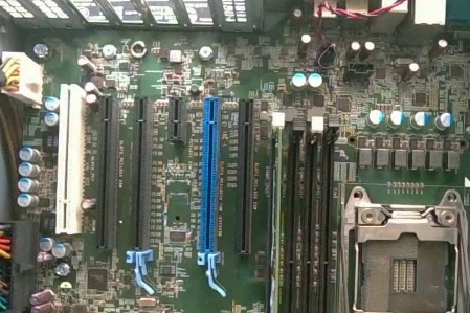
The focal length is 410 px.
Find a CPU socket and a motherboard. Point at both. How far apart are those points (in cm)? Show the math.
CPU socket: pixel (409, 269), depth ≈ 24.6 cm
Motherboard: pixel (184, 305), depth ≈ 24.8 cm
Gap in the image plane ≈ 13.7 cm
Depth gap = 24.8 - 24.6 = 0.2 cm
Straight-line distance = √(gap in the image plane² + depth gap²) = √(13.7² + 0.2²) = 13.7 cm
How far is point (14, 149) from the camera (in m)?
0.244
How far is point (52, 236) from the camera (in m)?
0.247
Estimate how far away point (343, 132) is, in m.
0.248
